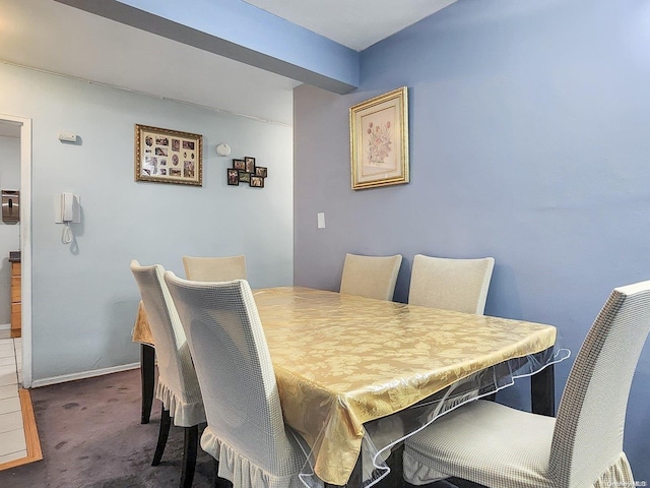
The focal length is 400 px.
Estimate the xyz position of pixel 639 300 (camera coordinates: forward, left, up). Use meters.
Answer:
(0.84, -0.66, -0.12)

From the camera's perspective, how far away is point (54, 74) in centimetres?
304

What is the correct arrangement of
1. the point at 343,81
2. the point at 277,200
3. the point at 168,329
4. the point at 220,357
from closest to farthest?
the point at 220,357 < the point at 168,329 < the point at 343,81 < the point at 277,200

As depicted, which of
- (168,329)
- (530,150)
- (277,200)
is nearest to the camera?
(168,329)

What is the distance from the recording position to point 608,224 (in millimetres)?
1655

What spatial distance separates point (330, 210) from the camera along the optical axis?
3.06m

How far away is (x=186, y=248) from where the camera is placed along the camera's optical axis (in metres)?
3.71

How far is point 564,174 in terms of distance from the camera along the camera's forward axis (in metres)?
1.79

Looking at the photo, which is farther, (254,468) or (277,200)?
(277,200)

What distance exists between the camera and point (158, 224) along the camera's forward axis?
354 cm

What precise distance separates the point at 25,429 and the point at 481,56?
3.25 meters

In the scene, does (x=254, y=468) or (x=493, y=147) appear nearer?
(x=254, y=468)

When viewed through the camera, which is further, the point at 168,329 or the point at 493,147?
the point at 493,147

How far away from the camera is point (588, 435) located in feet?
3.04

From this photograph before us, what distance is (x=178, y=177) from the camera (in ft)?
11.9

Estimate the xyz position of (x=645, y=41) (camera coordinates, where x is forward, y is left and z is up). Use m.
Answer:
(1.57, -1.26, 0.80)

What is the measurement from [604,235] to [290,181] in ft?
10.7

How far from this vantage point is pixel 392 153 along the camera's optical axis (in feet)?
8.38

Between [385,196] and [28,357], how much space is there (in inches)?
112

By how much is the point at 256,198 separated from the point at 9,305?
11.1 feet

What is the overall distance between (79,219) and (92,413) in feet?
4.90

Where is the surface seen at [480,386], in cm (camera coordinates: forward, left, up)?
(120, -47, -43)

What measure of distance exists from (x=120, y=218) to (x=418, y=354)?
3012mm
